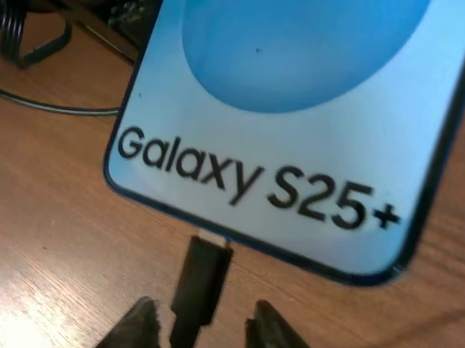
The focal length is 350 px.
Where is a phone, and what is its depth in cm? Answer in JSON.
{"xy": [294, 126], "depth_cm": 7.0}
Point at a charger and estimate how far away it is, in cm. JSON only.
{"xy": [202, 278], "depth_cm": 7.6}
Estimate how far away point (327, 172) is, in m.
0.065
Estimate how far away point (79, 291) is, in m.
0.331
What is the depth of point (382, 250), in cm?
5.9
